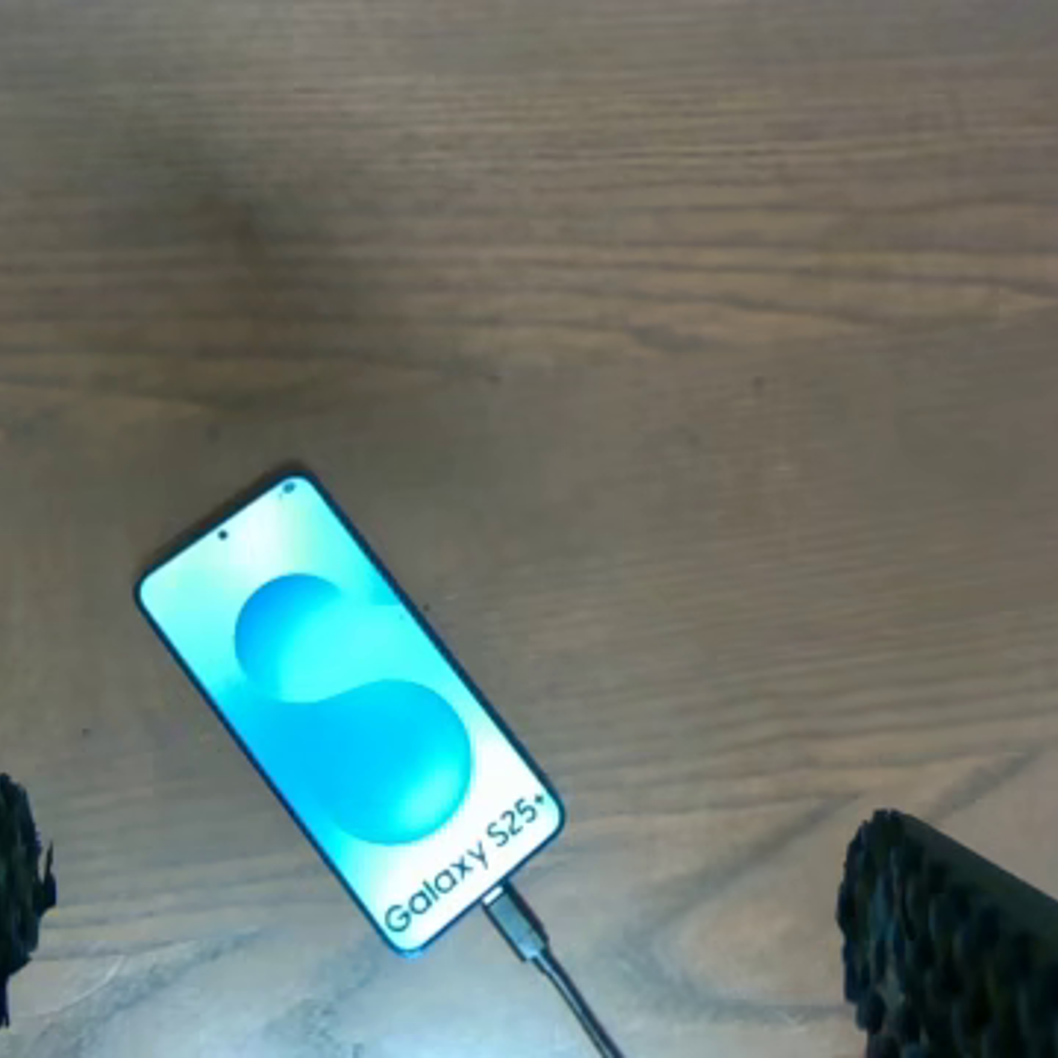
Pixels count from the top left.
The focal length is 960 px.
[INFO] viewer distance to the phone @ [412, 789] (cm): 32
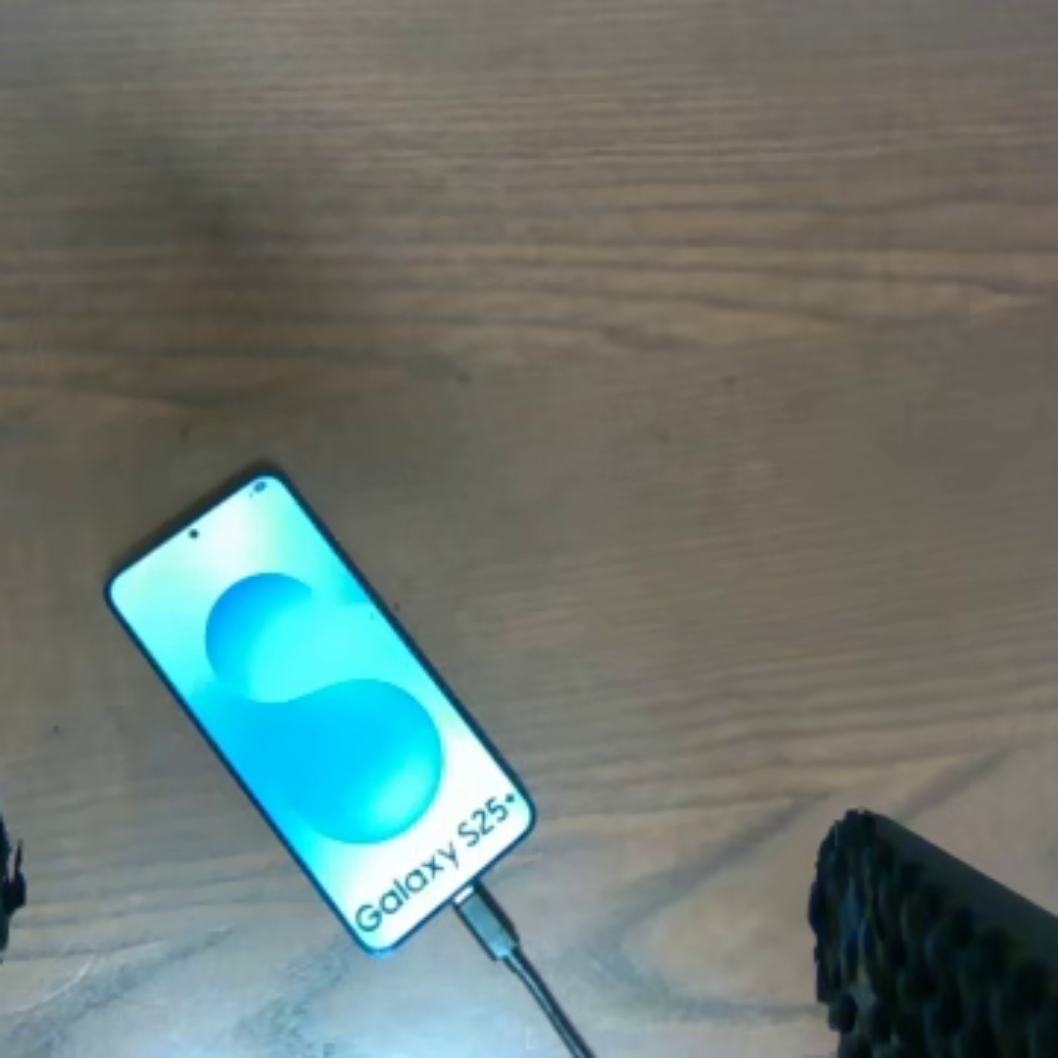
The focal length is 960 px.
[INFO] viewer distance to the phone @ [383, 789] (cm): 32
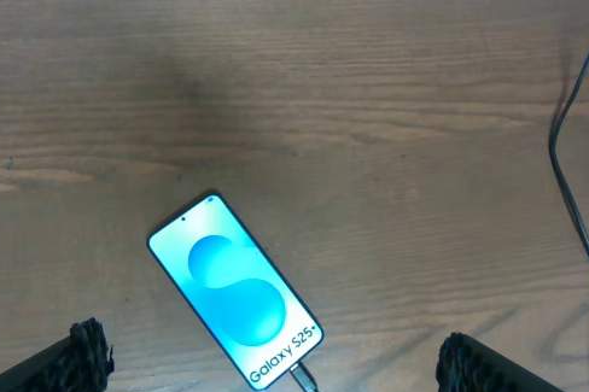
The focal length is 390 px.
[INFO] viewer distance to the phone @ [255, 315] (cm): 32
